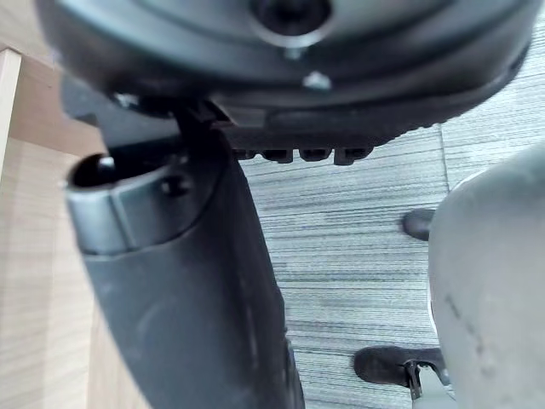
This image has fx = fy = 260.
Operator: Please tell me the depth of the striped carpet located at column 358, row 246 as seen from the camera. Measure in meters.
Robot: 0.577
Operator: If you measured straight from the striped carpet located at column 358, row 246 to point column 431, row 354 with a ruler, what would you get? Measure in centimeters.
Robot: 24.0
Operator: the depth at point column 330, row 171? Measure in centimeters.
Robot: 61.7
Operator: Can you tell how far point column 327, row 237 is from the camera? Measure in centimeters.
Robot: 60.6
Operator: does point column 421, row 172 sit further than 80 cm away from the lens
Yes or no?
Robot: No
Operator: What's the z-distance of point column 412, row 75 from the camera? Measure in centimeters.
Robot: 5.1
